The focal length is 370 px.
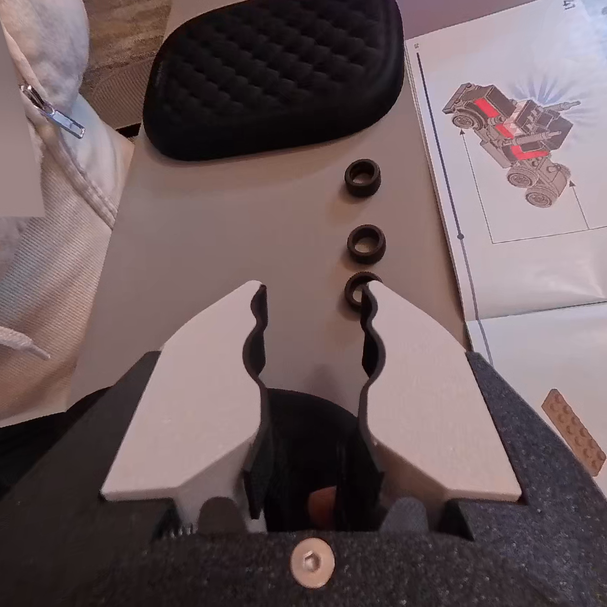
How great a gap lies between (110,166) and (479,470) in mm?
296

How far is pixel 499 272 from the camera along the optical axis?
17.8cm

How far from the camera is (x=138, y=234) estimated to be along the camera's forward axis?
0.255 metres

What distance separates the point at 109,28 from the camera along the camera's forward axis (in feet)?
5.579

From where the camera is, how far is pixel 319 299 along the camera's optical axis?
0.664 feet

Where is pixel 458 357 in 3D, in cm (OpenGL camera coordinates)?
(4.0, -1.4, -9.1)

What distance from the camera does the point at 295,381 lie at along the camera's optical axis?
0.627 feet

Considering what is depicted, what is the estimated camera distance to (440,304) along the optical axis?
0.183m

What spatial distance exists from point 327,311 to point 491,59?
0.605 feet

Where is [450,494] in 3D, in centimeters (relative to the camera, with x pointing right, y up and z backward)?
(2.5, -3.3, -6.1)

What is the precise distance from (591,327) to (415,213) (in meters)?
0.101

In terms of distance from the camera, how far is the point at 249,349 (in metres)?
0.097

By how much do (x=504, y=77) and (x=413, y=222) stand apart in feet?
0.350

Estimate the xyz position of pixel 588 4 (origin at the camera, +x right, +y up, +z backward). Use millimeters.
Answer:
(170, 177, -214)

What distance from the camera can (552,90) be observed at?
0.666 feet

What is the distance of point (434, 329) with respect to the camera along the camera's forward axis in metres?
0.102

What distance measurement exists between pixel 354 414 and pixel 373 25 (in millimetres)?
236
